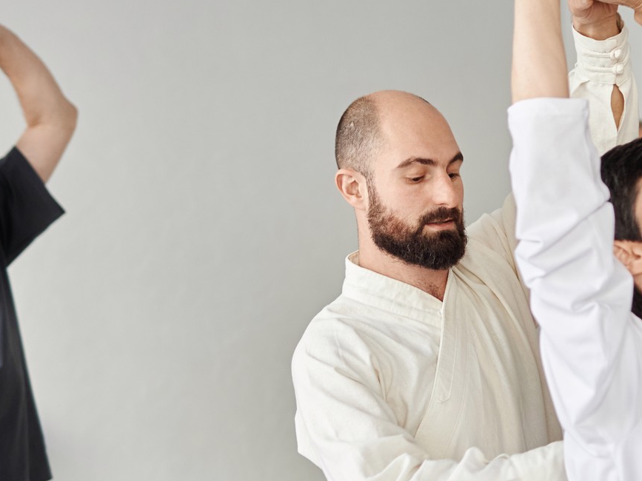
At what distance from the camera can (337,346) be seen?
1.43 meters

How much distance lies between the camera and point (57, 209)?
2.38 meters

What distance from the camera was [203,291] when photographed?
175 inches

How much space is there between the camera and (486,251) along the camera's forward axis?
168 centimetres

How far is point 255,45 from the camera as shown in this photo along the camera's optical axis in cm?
459

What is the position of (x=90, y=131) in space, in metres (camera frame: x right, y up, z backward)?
(-0.83, 0.39, -4.16)

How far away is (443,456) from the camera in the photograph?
4.65 ft

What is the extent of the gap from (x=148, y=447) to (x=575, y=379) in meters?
3.35

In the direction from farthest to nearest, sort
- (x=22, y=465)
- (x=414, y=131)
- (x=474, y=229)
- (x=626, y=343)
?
(x=22, y=465) > (x=474, y=229) > (x=414, y=131) > (x=626, y=343)

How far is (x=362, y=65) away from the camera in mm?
4939

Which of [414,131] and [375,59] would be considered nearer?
[414,131]

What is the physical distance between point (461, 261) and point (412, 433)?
11.8 inches

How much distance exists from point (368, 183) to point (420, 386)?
29 cm

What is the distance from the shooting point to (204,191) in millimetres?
4443

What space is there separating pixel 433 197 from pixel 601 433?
1.50 feet

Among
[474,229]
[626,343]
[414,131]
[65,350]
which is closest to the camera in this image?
[626,343]

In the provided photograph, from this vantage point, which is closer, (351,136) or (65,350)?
(351,136)

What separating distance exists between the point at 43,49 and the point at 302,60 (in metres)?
1.12

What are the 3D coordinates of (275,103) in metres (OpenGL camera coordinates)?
(-0.18, 0.56, -4.65)

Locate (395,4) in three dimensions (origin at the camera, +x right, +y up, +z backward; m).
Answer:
(0.33, 1.05, -5.06)

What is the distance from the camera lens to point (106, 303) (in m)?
4.18

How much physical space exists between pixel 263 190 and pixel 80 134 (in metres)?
0.81

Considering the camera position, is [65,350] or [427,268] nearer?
[427,268]
